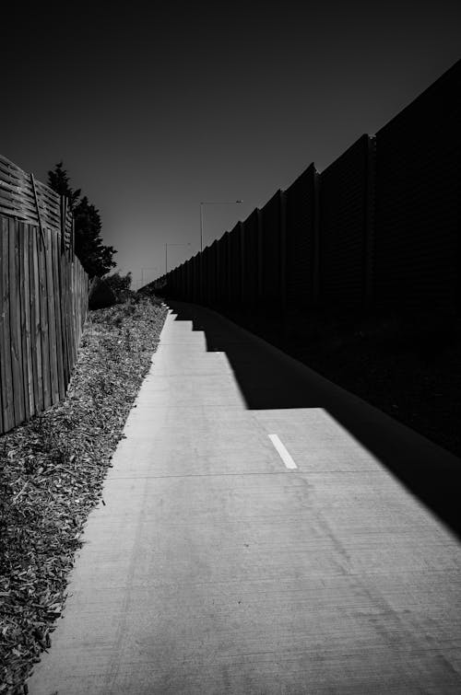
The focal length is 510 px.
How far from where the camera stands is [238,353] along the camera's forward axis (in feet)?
48.3

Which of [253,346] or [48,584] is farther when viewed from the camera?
[253,346]

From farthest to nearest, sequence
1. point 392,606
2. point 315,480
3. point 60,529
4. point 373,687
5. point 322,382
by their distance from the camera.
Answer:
point 322,382, point 315,480, point 60,529, point 392,606, point 373,687

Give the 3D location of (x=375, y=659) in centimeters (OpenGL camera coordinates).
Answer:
(84, -180, -296)

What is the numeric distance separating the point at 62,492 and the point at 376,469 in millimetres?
3462

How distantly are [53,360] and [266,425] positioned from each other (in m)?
3.38

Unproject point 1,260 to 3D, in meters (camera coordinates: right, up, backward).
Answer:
(-2.69, 1.02, -6.02)

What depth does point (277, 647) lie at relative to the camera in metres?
3.05

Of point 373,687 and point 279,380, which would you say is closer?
point 373,687

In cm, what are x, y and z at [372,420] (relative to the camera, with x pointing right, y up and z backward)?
(219, -112, -789)

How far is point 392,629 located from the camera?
3203mm

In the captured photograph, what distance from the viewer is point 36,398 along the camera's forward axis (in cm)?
698

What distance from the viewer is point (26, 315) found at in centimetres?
677

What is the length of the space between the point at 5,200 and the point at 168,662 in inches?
331

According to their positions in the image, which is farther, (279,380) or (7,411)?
(279,380)

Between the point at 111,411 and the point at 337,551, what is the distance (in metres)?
4.85

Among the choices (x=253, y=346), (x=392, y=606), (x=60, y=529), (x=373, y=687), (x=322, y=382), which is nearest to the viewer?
(x=373, y=687)

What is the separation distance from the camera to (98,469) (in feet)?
19.2

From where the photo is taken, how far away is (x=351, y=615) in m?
3.33

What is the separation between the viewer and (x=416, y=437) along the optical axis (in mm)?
6980

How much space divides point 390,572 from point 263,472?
2207 millimetres

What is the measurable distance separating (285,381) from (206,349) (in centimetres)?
514

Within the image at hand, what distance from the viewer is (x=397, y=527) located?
4.51 metres
